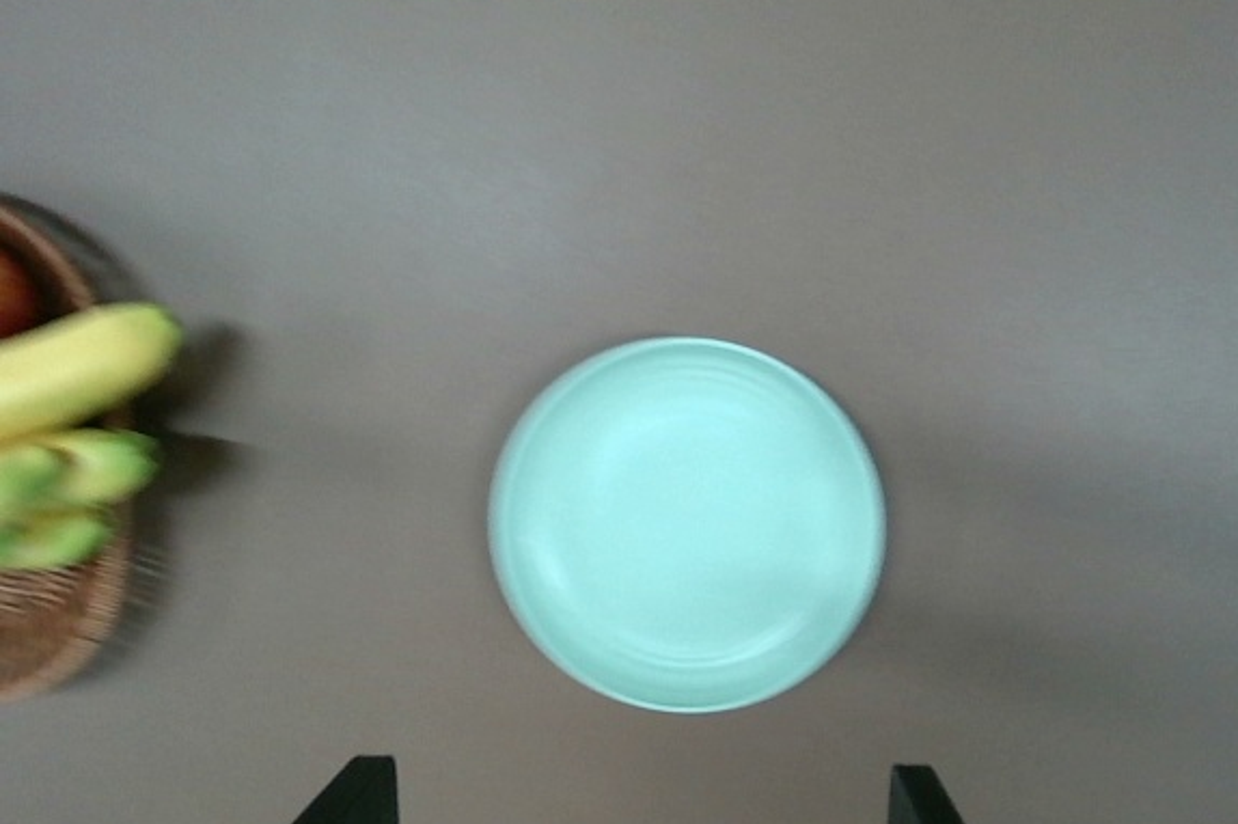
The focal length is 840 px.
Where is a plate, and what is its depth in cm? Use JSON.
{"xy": [686, 525], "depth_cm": 45.1}
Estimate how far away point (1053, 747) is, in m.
0.47
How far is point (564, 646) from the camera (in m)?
0.45
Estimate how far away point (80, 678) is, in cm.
48.8
